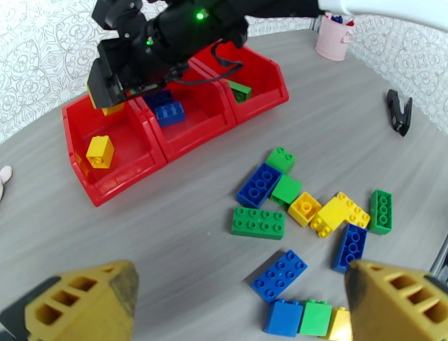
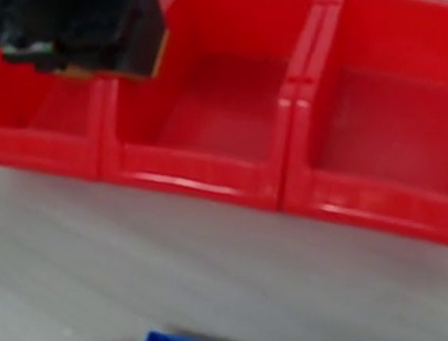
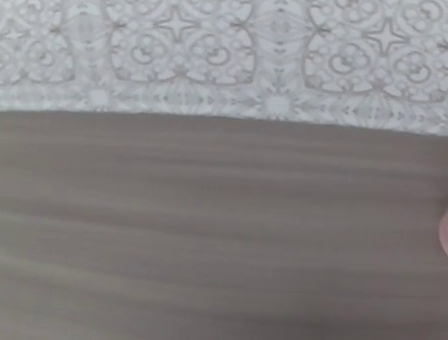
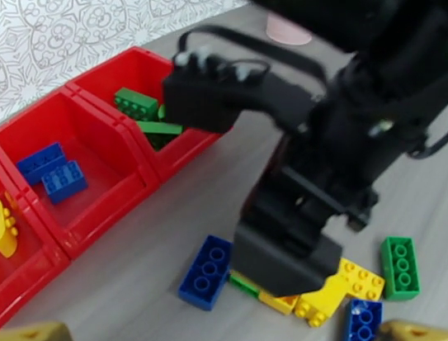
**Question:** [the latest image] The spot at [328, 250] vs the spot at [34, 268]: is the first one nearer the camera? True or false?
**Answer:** True.

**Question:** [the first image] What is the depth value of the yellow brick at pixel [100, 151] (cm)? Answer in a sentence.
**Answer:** Along the camera's viewing axis, the yellow brick at pixel [100, 151] is 32.4 centimeters out.

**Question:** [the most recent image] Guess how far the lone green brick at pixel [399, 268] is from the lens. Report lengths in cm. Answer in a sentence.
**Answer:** By my estimate, the lone green brick at pixel [399, 268] is 29.7 centimeters from the camera.

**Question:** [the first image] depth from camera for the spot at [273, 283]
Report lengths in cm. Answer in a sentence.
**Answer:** The depth of the spot at [273, 283] is 24.2 centimeters.

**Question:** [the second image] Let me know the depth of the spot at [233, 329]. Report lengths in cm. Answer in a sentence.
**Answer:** The spot at [233, 329] is at a depth of 31.8 centimeters.

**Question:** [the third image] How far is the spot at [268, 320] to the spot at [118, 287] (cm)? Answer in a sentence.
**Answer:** Between the spot at [268, 320] and the spot at [118, 287], the distance is 12.7 centimeters.

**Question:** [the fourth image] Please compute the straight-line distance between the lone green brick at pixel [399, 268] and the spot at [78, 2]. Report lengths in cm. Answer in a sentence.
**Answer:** The direct distance between the lone green brick at pixel [399, 268] and the spot at [78, 2] works out to 59.2 centimeters.

